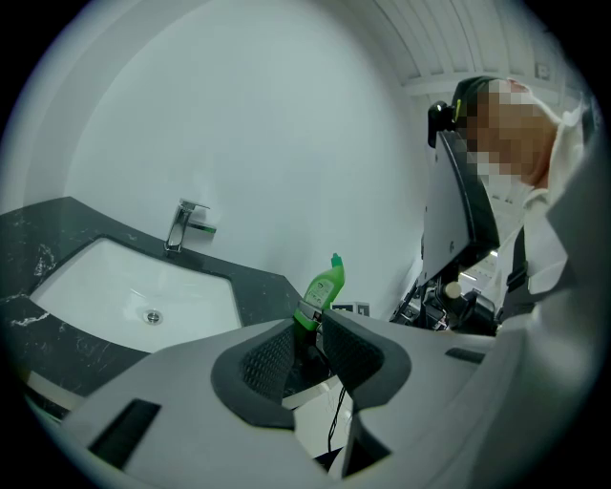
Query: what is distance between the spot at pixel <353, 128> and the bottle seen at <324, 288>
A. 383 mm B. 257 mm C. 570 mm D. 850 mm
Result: D. 850 mm
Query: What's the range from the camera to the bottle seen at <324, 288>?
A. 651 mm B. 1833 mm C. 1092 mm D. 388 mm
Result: D. 388 mm
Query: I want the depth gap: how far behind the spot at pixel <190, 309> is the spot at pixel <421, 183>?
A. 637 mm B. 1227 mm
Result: B. 1227 mm
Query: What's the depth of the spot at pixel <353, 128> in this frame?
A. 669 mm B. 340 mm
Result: A. 669 mm
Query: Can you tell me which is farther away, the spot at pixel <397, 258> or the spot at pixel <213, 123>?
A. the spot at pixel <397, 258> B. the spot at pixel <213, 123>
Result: A. the spot at pixel <397, 258>
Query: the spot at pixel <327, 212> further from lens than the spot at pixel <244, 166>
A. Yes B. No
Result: A. Yes
